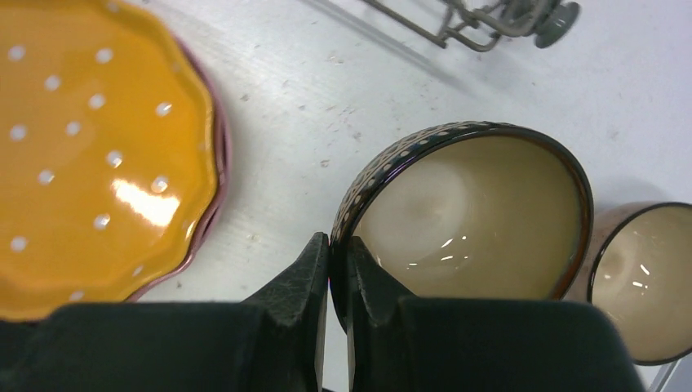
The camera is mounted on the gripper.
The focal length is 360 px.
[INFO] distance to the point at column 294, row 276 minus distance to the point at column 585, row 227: -0.052 m
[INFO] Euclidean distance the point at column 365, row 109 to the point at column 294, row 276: 0.211 m
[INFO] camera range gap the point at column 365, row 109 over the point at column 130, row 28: 0.080 m
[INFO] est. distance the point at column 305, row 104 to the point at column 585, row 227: 0.202 m
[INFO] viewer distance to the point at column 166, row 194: 0.216 m
